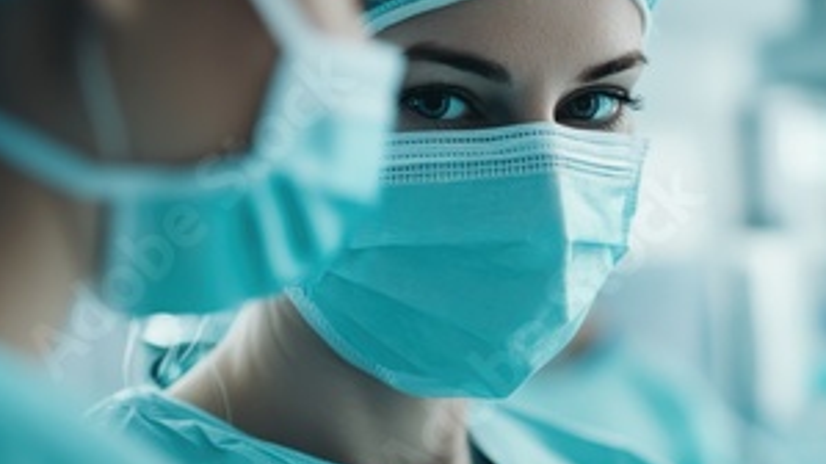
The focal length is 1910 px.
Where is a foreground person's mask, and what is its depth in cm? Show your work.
Pixel: (479, 258)
Edges: (341, 354), (645, 142)
Span in the image = sqrt((645 - 341)**2 + (354 - 142)**2) = 371 px
Real span ~ 16.0 cm
Depth = focal length * real span / span in the image = 1910 * 16.0 / 371 = 82.4 cm
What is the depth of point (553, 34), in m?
0.81
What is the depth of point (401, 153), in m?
0.80
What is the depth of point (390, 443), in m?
0.88
